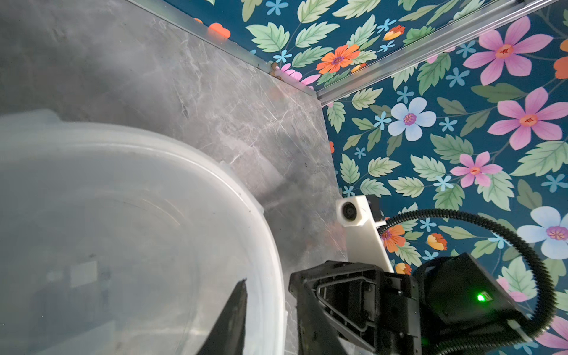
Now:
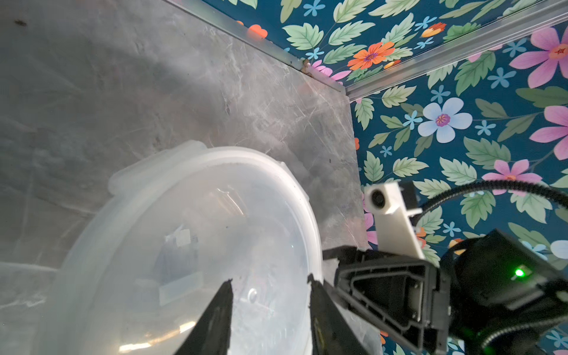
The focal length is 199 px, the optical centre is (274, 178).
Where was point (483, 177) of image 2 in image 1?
[451, 172]
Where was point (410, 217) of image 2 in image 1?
moved
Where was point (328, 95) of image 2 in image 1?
[300, 99]
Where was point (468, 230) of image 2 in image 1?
[443, 223]
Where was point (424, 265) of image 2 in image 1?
moved
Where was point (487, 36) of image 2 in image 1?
[441, 39]
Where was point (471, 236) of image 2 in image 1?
[446, 230]
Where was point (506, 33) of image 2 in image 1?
[457, 35]
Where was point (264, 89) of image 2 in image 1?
[228, 91]
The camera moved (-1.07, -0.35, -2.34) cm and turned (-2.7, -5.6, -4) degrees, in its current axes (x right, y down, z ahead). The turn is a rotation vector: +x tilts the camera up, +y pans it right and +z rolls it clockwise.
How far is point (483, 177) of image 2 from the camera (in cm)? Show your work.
In image 1: (451, 172)
Lens distortion: small
With the camera's turn undone = (451, 172) rotated by (2.7, 5.6, 4) degrees = (490, 176)
Parallax in x = 490 - 483 = 7 px, too small to triangulate
Depth: about 40.1 cm
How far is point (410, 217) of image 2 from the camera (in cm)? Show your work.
In image 1: it moved, so can't triangulate
Depth: about 18.0 cm
